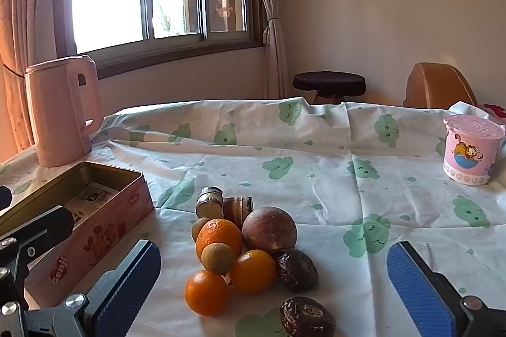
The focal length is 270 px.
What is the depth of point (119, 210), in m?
0.262
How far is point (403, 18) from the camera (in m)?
1.944
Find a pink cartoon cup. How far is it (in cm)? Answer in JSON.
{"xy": [472, 148], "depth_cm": 30.8}
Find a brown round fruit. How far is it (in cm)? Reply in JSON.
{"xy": [269, 230], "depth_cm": 22.4}
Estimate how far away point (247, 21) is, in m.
2.157
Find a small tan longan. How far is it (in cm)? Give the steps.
Position in the image: (218, 258)
Opposite edges: (203, 249), (232, 267)
Span in the image = sqrt((232 - 203)^2 + (267 - 249)^2) = 34 px
Real span ≈ 2.5 cm
Depth = focal length * real span / span in the image = 270 * 2.5 / 34 = 19.9 cm
